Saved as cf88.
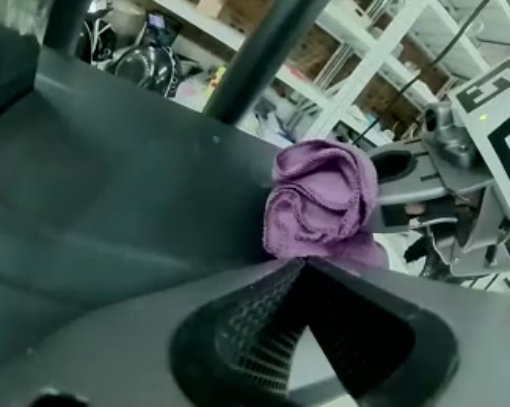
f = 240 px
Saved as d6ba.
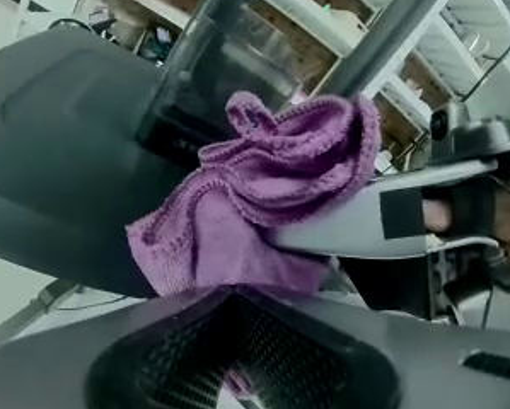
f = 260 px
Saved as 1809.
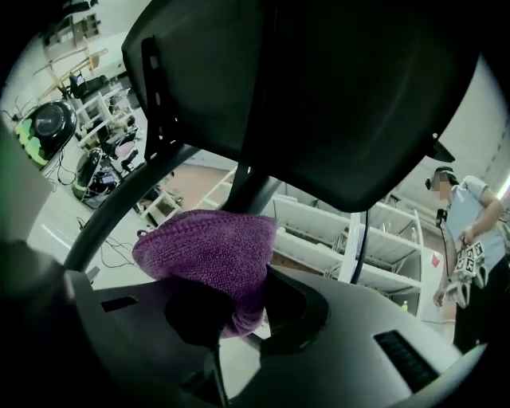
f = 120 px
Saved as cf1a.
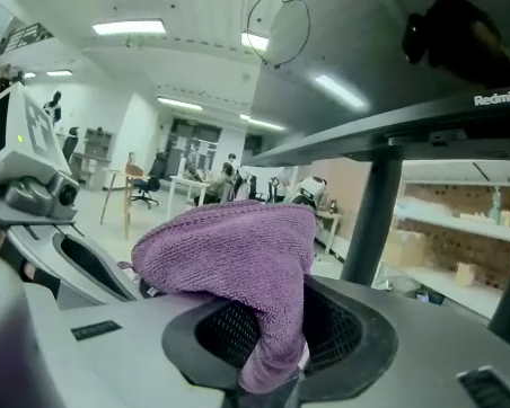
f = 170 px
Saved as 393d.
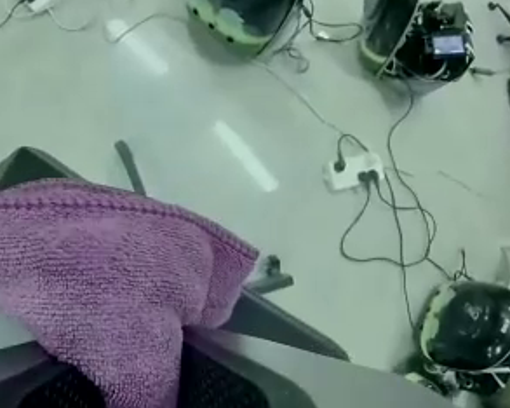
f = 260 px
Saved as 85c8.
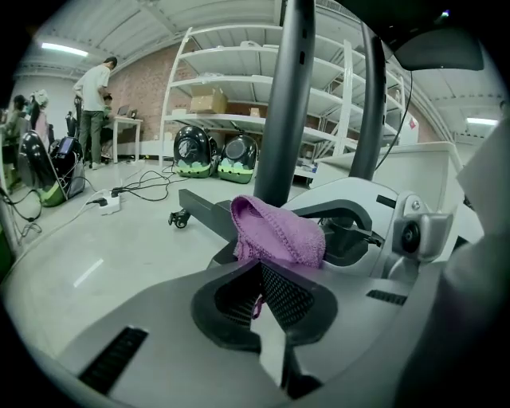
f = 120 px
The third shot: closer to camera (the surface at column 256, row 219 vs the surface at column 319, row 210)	the surface at column 256, row 219
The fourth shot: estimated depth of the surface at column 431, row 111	2.3 inches
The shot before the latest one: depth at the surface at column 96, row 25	25.9 inches
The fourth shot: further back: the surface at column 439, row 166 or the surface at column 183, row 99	the surface at column 183, row 99
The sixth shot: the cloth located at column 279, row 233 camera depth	3.3 inches
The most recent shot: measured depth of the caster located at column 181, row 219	12.8 inches
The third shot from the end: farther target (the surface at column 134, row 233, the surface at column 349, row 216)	the surface at column 349, row 216
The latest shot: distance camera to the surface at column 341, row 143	40.1 inches
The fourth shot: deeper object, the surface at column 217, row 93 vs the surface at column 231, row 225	the surface at column 217, row 93
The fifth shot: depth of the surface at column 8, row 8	20.9 inches
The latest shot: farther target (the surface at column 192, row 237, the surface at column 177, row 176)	the surface at column 177, row 176
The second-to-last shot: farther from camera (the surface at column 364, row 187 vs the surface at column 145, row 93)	the surface at column 364, row 187
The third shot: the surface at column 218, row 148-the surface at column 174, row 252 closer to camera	the surface at column 174, row 252
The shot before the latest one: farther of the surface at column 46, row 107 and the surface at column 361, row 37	the surface at column 361, row 37
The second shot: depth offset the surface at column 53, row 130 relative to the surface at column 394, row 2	-6.3 inches
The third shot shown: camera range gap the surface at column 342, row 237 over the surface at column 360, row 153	49.8 inches
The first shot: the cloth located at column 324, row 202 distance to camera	5.8 inches
